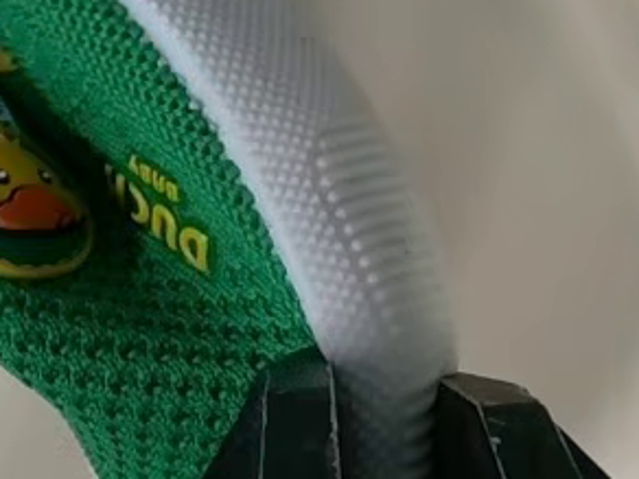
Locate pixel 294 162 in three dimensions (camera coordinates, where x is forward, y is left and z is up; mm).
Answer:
(95, 3, 8)

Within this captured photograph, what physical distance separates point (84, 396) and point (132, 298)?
0.016 meters

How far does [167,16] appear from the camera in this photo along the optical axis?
10.1 centimetres

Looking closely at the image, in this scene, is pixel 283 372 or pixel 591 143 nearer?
pixel 283 372

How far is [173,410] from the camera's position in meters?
0.116

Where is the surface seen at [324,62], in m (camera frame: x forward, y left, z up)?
(0.103, -0.001, 0.020)

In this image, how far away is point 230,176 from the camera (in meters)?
0.105

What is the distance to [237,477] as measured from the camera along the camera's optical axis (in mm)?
71

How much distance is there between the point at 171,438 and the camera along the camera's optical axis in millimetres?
115

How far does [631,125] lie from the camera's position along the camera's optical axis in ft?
0.442

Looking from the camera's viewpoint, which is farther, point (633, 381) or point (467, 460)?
point (633, 381)

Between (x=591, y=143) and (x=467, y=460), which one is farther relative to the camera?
(x=591, y=143)

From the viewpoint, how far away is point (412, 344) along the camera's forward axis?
0.091m

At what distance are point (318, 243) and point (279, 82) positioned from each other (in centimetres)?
1.9

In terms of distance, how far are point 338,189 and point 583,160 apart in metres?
0.057

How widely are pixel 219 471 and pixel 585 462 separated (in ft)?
0.107

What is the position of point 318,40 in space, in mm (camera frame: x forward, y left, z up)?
(105, 0, 23)

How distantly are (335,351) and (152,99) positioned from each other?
44 mm

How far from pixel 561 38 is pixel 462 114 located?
1.9 cm

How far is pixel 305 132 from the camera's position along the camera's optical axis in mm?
97

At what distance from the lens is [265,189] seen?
9.5 cm
